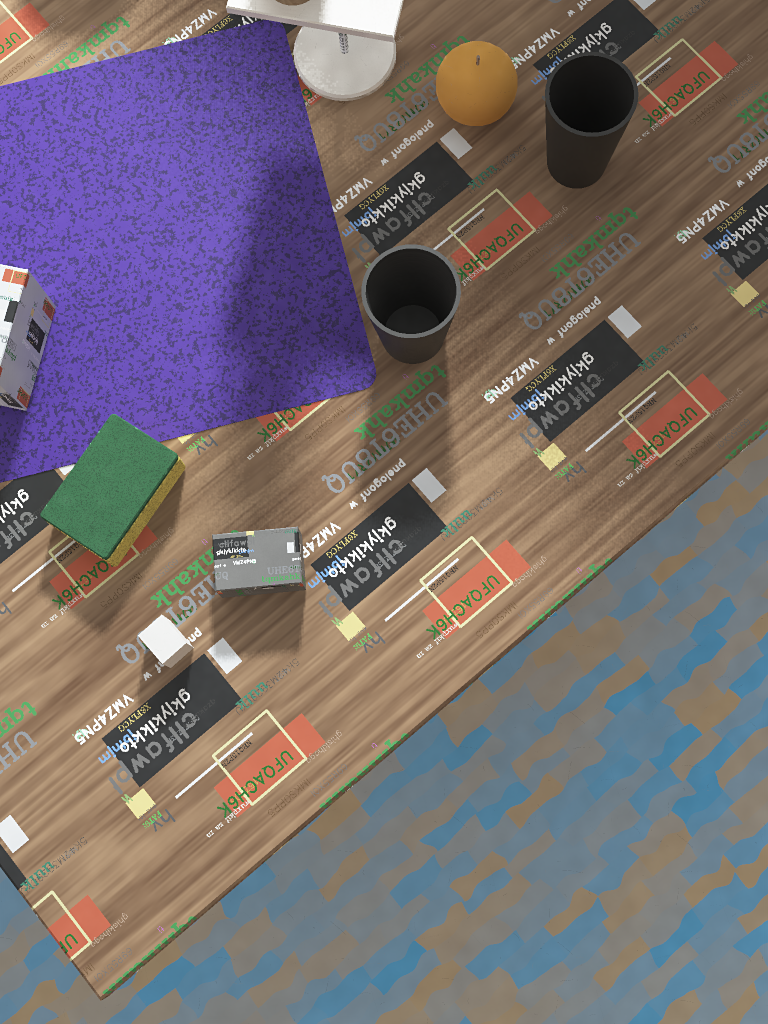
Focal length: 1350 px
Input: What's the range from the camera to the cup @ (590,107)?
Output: 1016 mm or so.
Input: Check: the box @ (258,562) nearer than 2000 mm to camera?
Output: yes
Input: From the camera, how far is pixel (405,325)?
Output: It's about 1025 mm away.
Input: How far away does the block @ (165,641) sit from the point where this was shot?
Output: Roughly 954 mm.
